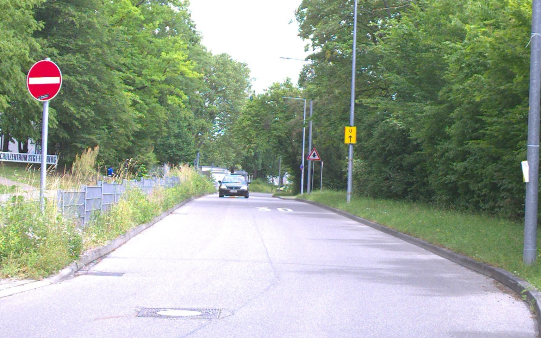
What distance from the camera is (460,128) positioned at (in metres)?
34.6

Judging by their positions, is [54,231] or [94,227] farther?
[94,227]

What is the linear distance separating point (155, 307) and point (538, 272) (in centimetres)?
563

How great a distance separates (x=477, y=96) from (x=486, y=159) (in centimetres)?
187

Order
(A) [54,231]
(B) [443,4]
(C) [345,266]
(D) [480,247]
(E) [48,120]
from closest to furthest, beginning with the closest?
(A) [54,231] < (C) [345,266] < (D) [480,247] < (B) [443,4] < (E) [48,120]

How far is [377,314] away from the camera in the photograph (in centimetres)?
1253

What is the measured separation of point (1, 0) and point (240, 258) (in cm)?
4155

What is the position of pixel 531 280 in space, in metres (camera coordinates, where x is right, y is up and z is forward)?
(3.26, -1.38, 15.16)

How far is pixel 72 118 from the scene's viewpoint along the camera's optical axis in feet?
222

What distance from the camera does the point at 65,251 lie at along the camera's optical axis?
1516cm

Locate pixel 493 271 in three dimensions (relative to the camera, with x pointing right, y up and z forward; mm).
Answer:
(3144, -1441, 17052)

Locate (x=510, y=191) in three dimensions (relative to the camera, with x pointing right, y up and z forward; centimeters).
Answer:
(602, -55, 3039)

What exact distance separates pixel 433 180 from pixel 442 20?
6623 millimetres

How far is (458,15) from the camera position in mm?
36562

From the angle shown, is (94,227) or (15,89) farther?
(15,89)

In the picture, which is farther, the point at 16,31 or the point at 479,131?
the point at 16,31

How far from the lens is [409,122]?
42.1m

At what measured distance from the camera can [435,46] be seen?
120 feet

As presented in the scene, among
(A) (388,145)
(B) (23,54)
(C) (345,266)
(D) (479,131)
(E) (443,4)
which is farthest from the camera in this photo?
(B) (23,54)

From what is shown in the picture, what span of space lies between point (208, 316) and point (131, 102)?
195 ft

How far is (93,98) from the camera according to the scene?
6847 centimetres

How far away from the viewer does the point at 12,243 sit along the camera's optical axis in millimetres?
15214

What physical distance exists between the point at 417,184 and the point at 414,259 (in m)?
23.6
